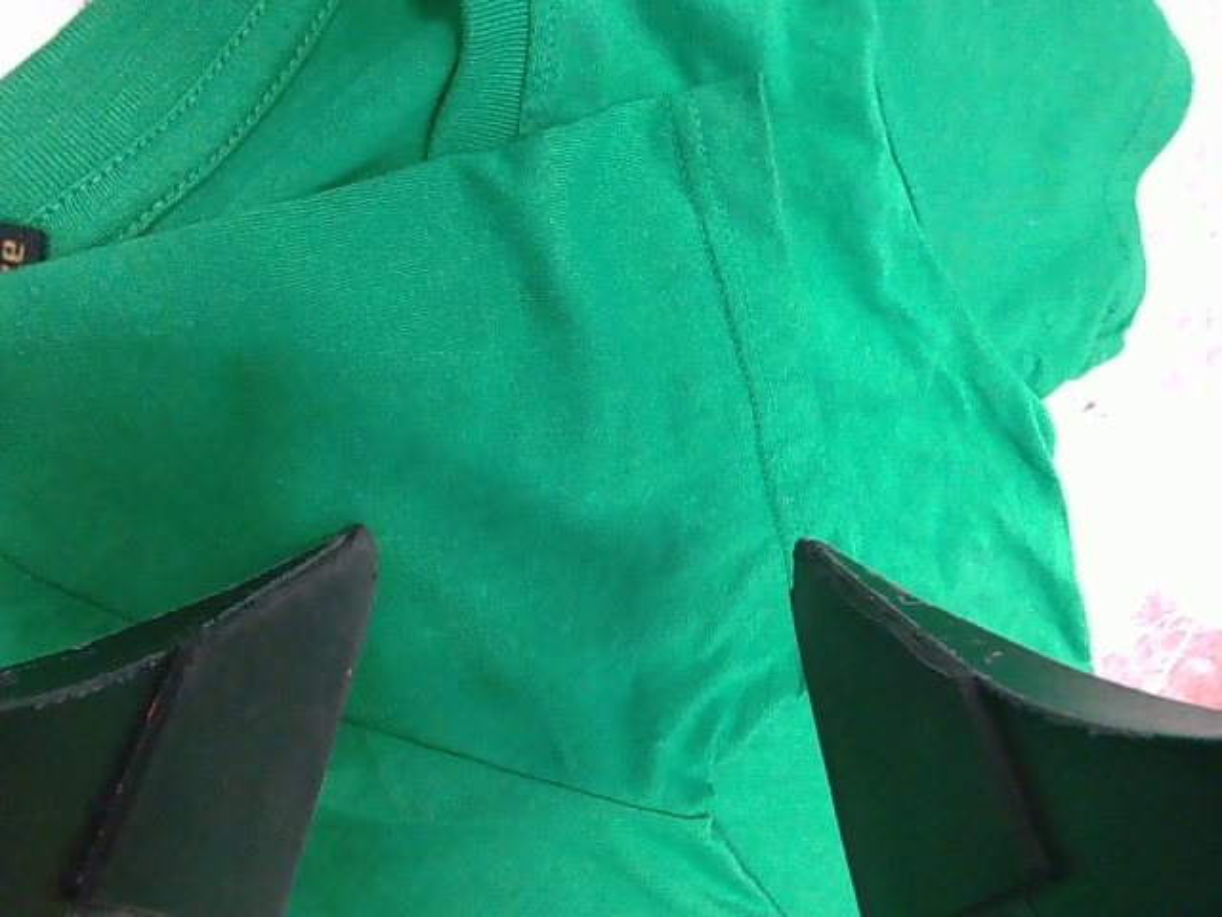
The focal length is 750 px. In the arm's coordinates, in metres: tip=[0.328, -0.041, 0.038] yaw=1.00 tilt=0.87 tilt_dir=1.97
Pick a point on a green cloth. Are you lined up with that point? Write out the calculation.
Green cloth: pixel (600, 300)
Where the gripper would land if it went straight down: (518, 521)
Offset right in the image ≈ 0.020 m
Offset up in the image ≈ 0.050 m
Image right, in the arm's axes = (cos(yaw), sin(yaw)) = (cos(1.00), sin(1.00)) = (0.540, 0.841)
Image up, in the arm's axes = (-sin(yaw), cos(yaw)) = (-0.841, 0.540)
Move = offset right * image right + offset up * image up = 0.020 * (0.540, 0.841) + 0.050 * (-0.841, 0.540) = (-0.031, 0.044) m
Target = tip + move = (0.328, -0.041) + (-0.031, 0.044) = (0.297, 0.003) m
Distance to move = sqrt((-0.031)^2 + 0.044^2) = 0.054 m
Lined up (within 0.02 m)? 0.054 >= 0.02, so no
